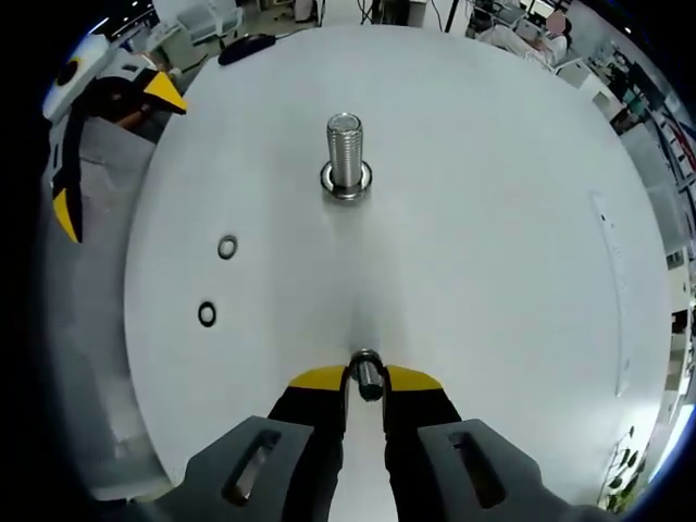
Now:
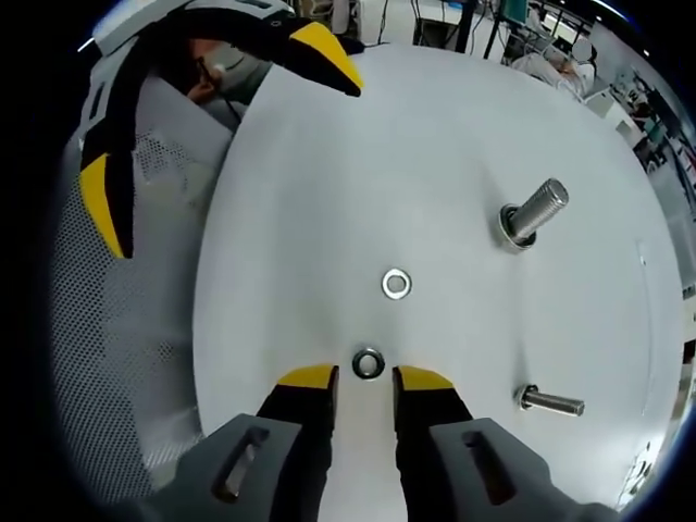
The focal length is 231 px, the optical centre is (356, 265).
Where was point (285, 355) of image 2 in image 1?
[163, 304]
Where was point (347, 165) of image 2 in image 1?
[213, 154]
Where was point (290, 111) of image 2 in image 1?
[192, 115]
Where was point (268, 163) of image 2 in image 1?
[167, 164]
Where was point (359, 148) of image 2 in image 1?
[226, 136]
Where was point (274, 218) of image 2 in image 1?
[164, 205]
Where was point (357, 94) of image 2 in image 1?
[179, 107]
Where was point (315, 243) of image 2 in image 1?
[183, 219]
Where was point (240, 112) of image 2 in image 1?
[163, 121]
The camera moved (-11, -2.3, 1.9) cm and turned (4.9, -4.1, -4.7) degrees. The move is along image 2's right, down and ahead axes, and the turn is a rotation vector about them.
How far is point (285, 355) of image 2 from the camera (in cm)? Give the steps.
Same point in image 1: (163, 304)
Lens distortion: too large to triangulate
Depth ≈ 13.0 cm
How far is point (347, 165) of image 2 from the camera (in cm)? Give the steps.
Same point in image 1: (213, 154)
Lens distortion: too large to triangulate
Depth ≈ 17.3 cm
